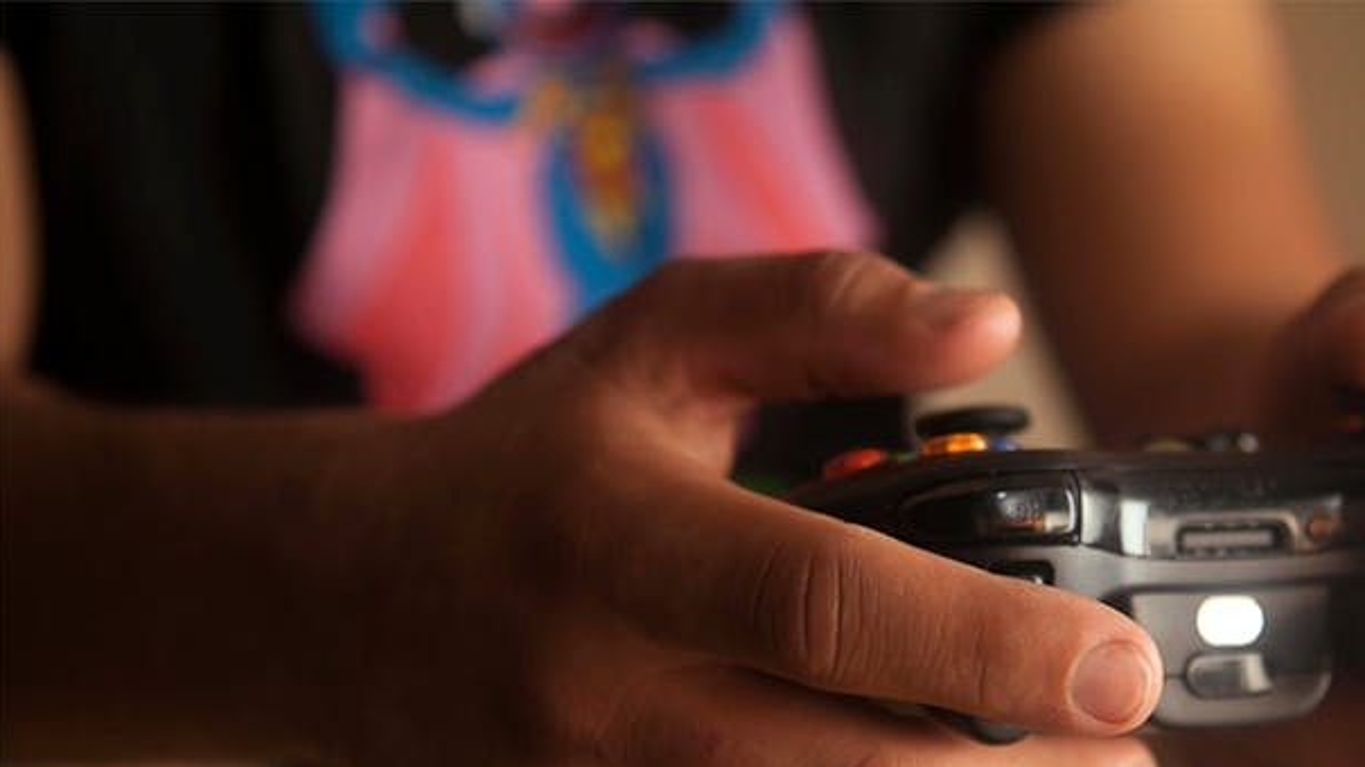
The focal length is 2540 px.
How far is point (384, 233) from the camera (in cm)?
67.7
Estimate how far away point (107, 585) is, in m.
0.53
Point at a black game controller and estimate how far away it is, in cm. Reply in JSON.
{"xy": [1203, 535], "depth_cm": 46.0}
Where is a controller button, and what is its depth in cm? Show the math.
Pixel: (991, 515)
Opposite edges: (901, 515), (1075, 513)
Size in the image = sqrt((1075 - 901)^2 + (515 - 513)^2) = 174 px
Real size: about 3.0 cm
Depth = focal length * real size / size in the image = 2540 * 3.0 / 174 = 43.8 cm
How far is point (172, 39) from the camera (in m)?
0.65
